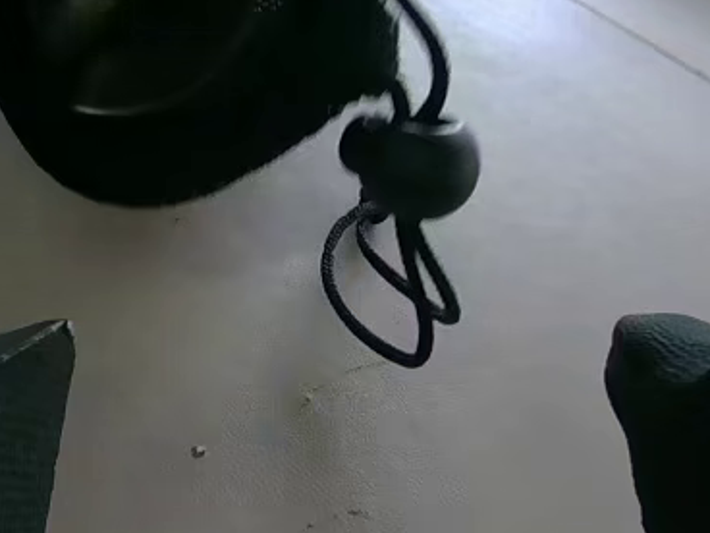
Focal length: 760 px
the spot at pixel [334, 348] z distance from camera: 14.3 centimetres
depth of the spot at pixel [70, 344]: 9.3 centimetres
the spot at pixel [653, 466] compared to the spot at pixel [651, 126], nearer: The spot at pixel [653, 466]
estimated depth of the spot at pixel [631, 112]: 22.0 centimetres
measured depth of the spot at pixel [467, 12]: 24.5 centimetres
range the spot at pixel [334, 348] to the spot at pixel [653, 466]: 6.8 centimetres
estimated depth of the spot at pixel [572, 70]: 23.1 centimetres
